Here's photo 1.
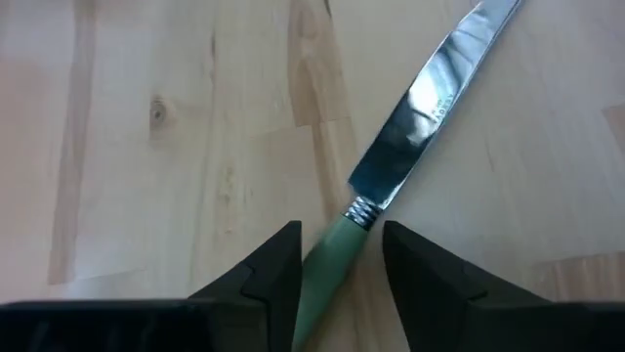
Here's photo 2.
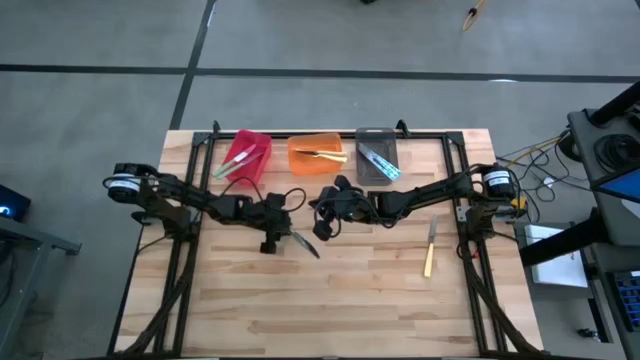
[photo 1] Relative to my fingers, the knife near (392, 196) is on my right.
